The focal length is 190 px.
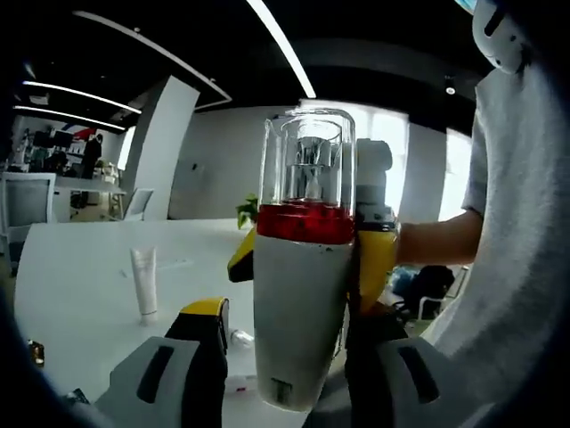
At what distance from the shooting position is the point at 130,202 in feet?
3.925

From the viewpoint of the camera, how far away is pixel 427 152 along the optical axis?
6.887 ft

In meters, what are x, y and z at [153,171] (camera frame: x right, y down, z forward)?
(-1.949, -0.605, 2.168)

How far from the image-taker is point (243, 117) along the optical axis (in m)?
2.899

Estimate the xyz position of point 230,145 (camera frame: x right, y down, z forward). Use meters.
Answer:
(-0.981, -1.136, 2.919)

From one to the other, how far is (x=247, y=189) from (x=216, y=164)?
754 millimetres

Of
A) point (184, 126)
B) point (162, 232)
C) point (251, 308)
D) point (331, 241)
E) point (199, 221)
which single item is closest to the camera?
point (331, 241)

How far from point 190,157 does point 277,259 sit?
12.203 ft

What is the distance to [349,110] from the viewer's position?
7.994 feet

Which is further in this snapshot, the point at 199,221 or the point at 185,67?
the point at 185,67

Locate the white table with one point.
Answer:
(80,284)

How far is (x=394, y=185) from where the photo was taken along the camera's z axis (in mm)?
2253

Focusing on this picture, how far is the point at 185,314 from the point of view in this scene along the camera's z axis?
7.3 cm

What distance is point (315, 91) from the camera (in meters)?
2.551

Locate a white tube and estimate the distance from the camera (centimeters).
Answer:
[142, 281], 26.0 centimeters

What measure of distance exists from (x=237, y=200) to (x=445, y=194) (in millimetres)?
3163

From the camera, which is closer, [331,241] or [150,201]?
[331,241]

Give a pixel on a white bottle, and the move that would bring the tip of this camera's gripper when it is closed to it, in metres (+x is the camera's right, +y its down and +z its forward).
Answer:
(299, 312), offset (0.007, -0.009, -0.053)

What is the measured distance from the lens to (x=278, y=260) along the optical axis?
7.0 centimetres

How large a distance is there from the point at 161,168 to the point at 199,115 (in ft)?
5.136
